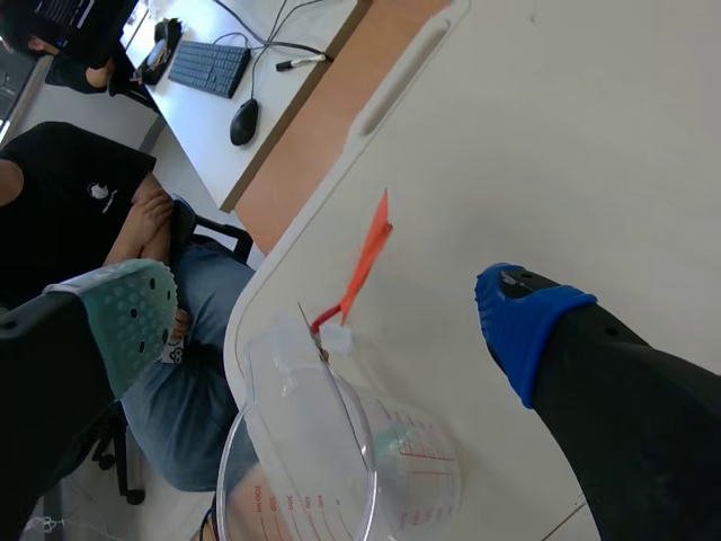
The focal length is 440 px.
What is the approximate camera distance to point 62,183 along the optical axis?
1.023m

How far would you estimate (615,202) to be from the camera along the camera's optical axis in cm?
21.2

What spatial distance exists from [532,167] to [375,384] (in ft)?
0.513

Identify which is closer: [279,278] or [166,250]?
[279,278]

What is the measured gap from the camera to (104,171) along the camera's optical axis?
42.65 inches

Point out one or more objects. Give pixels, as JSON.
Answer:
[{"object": "orange handle", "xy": [366, 257]}]

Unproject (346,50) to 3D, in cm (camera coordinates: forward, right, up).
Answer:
(75.9, -3.6, 37.7)

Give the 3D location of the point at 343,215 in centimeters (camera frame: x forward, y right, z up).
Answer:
(32.7, -1.8, 3.8)

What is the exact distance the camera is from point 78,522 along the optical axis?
2407 millimetres

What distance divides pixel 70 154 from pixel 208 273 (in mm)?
425

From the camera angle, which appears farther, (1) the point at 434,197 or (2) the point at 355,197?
(2) the point at 355,197

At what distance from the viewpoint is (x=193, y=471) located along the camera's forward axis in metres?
1.075

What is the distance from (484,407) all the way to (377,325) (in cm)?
8.6

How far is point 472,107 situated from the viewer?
28.0 cm

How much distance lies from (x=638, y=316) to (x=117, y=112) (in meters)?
3.357

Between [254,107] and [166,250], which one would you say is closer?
[254,107]

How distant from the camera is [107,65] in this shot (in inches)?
78.60

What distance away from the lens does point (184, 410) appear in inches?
43.21
